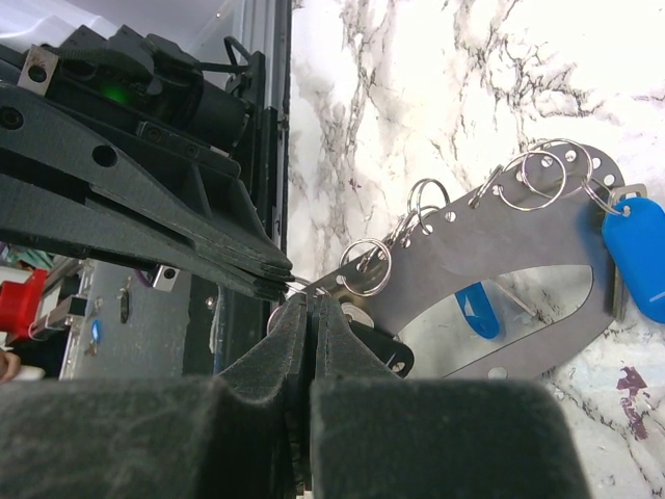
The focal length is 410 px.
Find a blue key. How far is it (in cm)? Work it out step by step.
Location: (634, 238)
Edge pixels: (633, 198), (633, 299)
Apparent span = 299 - 198 = 101 px
Physical span: about 3.8 cm
Depth = focal length * physical span / apparent span = 410 * 3.8 / 101 = 15.4 cm
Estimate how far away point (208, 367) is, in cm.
36.6
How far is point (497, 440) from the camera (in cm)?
2.9
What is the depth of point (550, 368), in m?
0.17
